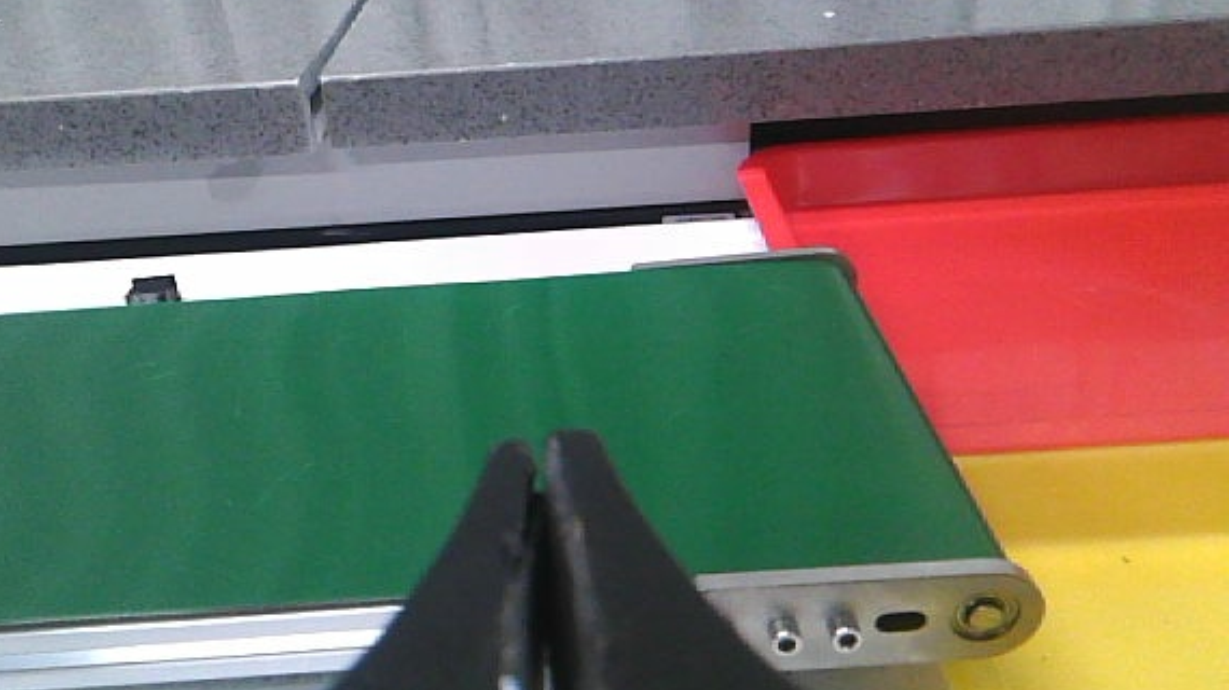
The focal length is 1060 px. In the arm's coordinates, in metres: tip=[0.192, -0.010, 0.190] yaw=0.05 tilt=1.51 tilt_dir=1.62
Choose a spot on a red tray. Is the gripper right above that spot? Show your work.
Red tray: pixel (1057, 279)
Spot straight below the gripper: below the image
Gap right in the image ≈ 0.222 m
Gap up in the image ≈ 0.340 m
Image right, in the arm's axes = (cos(yaw), sin(yaw)) = (cos(0.05), sin(0.05)) = (0.999, 0.050)
Image up, in the arm's axes = (-sin(yaw), cos(yaw)) = (-0.050, 0.999)
Move = gap right * image right + gap up * image up = 0.222 * (0.999, 0.050) + 0.340 * (-0.050, 0.999) = (0.205, 0.351) m
New position = tip + move = (0.192, -0.010) + (0.205, 0.351) = (0.397, 0.341) m
Distance to move = sqrt(0.205^2 + 0.351^2) = 0.406 m
Lined up (within 0.02 m)? 0.406 >= 0.02, so no
